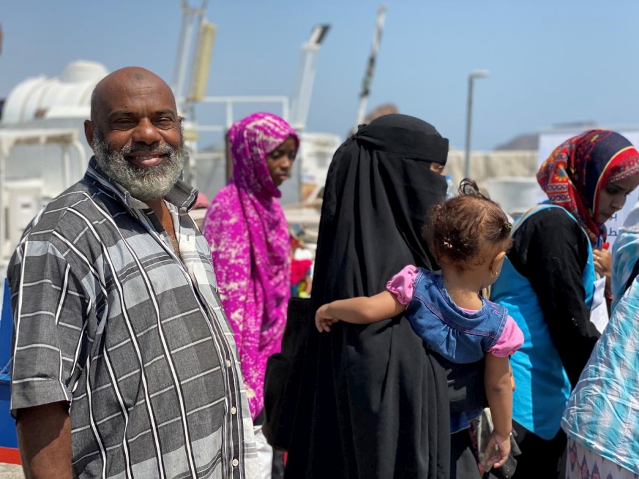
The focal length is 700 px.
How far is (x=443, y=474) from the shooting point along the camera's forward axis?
2.04m

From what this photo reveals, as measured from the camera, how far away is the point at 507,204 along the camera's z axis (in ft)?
31.4

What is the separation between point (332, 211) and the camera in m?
2.22

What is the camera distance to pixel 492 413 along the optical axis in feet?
6.97

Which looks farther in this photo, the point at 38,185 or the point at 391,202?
the point at 38,185

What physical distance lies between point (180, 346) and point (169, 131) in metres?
0.59

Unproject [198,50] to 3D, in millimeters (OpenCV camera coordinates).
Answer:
(-2862, -4453, 16406)

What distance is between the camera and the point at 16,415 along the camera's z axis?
148cm

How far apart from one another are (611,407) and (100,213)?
1614 mm

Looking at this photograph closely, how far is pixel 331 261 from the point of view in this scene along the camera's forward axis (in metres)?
2.20

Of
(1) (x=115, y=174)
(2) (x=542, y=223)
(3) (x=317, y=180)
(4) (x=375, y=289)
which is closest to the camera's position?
(1) (x=115, y=174)

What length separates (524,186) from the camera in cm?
947

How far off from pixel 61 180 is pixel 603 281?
853 cm

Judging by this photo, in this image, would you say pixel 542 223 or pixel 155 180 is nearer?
pixel 155 180

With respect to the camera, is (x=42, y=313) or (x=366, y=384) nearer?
(x=42, y=313)

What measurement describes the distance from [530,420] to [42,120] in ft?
35.7

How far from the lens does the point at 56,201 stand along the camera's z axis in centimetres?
165

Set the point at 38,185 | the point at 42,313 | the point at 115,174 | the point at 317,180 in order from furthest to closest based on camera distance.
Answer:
1. the point at 317,180
2. the point at 38,185
3. the point at 115,174
4. the point at 42,313

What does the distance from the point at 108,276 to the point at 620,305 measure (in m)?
1.58

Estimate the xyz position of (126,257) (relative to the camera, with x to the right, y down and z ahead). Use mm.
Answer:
(-453, 41, 1628)

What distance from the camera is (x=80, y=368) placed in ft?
5.17

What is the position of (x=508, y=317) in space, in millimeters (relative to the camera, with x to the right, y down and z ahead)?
(569, 236, 2098)

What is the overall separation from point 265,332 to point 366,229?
1478 millimetres
